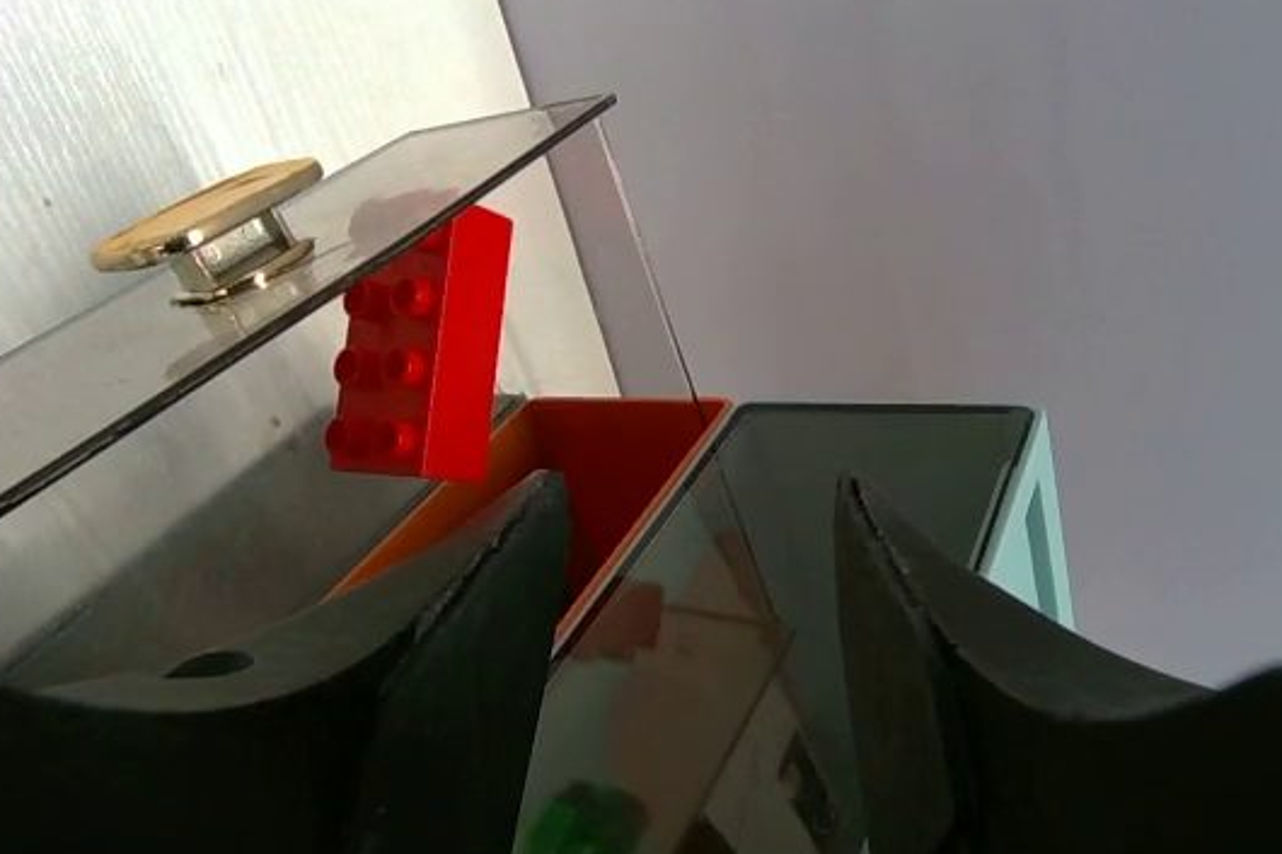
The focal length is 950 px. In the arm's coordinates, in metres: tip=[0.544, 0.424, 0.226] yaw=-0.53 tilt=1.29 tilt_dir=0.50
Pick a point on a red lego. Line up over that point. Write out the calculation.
Red lego: at (417, 359)
Spot straight below the gripper: (47, 474)
Gap right in the picture ≈ 0.018 m
Gap up in the picture ≈ 0.027 m
Picture right, in the arm's axes = (cos(yaw), sin(yaw)) = (cos(-0.53), sin(-0.53)) = (0.863, -0.506)
Picture up, in the arm's axes = (-sin(yaw), cos(yaw)) = (0.506, 0.863)
Move = gap right × picture right + gap up × picture up = 0.018 × (0.863, -0.506) + 0.027 × (0.506, 0.863) = (0.029, 0.014) m
Target = tip + move = (0.544, 0.424) + (0.029, 0.014) = (0.573, 0.438) m
Distance to move = √(0.029² + 0.014²) = 0.032 m
Lined up to begin with (within 0.02 m)? 0.032 ≥ 0.02, so no
